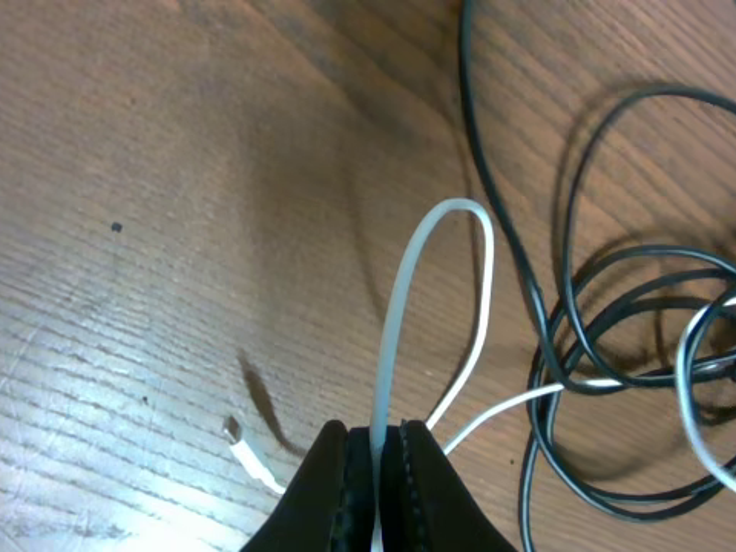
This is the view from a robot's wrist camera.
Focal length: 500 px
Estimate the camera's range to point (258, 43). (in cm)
about 18.6 cm
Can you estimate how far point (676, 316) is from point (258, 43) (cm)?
about 23.4 cm
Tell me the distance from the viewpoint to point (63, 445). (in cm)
about 17.8 cm
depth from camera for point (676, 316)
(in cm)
about 24.8 cm
